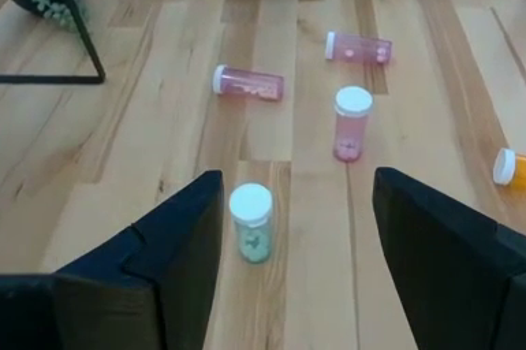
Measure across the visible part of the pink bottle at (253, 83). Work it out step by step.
True span ≈ 6.4 cm
Endpoints: (214, 78), (283, 87)
Span in the image = √((283 - 214)² + (87 - 78)²) = 70 px
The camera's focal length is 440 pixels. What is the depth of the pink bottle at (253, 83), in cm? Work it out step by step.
Distance = focal length × true span / span in the image = 440 × 6.4 / 70 = 40.2 cm
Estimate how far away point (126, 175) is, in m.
0.364
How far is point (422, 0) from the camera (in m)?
0.513
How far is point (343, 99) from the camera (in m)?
0.322
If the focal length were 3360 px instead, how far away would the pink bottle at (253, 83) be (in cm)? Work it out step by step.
Distance = focal length × true span / span in the image = 3360 × 6.4 / 70 = 307.2 cm
